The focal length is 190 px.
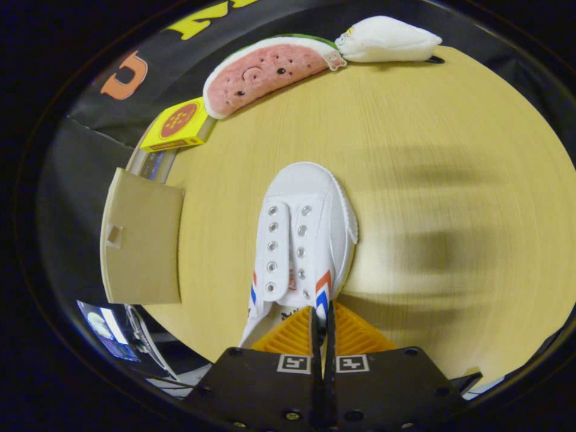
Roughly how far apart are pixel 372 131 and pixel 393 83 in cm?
12.7

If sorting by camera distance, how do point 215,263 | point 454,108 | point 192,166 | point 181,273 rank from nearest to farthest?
point 454,108
point 215,263
point 181,273
point 192,166

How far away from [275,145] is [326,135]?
2.98 inches

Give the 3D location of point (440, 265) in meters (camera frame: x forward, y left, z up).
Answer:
(0.113, -0.118, -0.046)

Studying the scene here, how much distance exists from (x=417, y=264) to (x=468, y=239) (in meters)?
0.053

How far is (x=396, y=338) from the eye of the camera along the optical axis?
0.112 metres

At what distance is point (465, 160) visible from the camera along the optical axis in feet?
0.386

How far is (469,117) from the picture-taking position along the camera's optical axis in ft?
0.384

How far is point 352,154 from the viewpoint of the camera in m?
0.186

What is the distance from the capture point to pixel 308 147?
0.727ft

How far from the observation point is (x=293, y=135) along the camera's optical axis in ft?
0.795

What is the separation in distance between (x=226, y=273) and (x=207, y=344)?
7.65 inches

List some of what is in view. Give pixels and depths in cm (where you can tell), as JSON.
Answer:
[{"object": "small yellow carton", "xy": [177, 126]}, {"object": "white plush", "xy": [385, 40]}, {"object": "clear plastic wall", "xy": [153, 164]}, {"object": "white canvas shoe", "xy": [305, 240], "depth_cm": 15.0}, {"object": "tan flat panel", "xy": [143, 243]}, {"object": "watermelon-slice plush", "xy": [265, 72]}]

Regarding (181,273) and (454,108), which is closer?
(454,108)

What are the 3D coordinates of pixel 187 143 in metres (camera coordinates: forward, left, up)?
(0.399, 0.260, 0.200)

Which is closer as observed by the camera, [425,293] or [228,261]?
[425,293]

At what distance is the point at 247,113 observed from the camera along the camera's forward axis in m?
0.335

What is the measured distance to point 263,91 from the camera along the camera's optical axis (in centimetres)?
28.2
